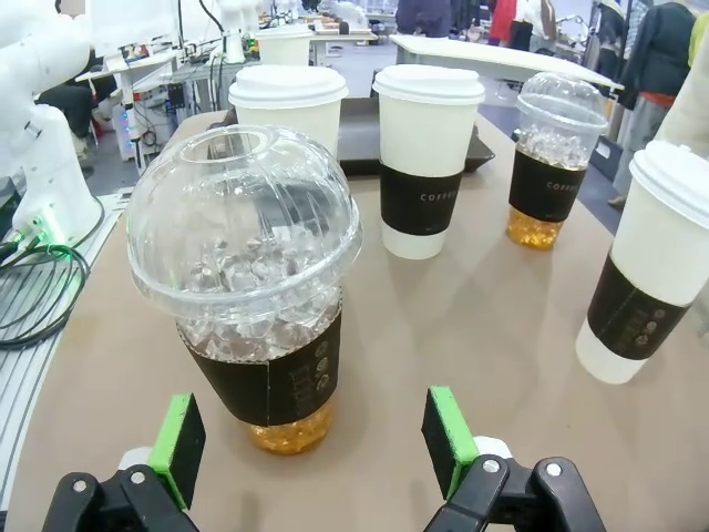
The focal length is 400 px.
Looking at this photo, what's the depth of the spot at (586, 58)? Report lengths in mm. approximately 3756 millimeters
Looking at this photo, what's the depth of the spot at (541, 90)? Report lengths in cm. approximately 30.4 centimeters
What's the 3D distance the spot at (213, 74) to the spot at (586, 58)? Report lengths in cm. approximately 426.1 centimeters
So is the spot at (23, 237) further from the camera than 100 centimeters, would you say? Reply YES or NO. NO
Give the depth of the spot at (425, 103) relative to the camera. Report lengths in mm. approximately 266 millimeters
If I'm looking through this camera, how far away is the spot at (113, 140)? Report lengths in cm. approximately 304.2 centimeters
